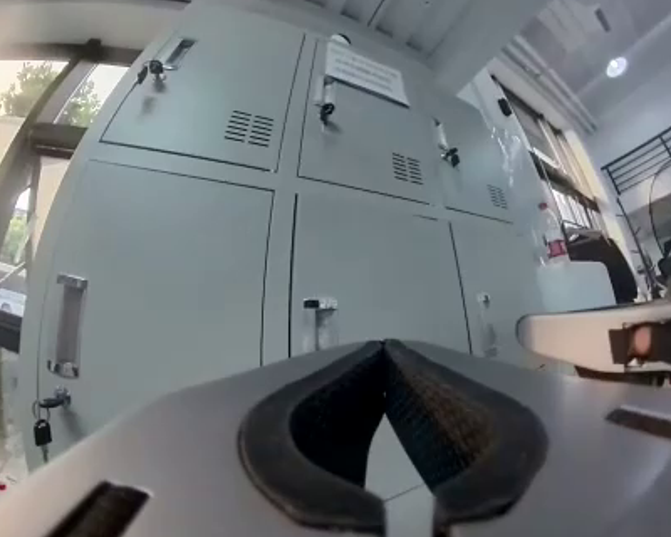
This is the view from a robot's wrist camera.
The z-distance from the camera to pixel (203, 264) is 0.29 meters.
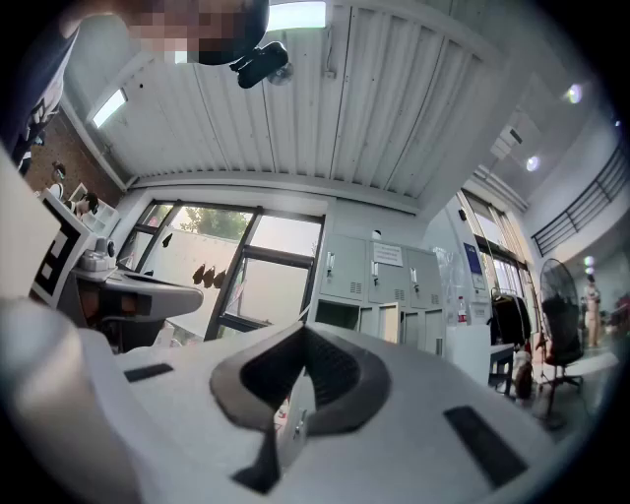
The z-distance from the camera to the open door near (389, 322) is 0.58 meters.
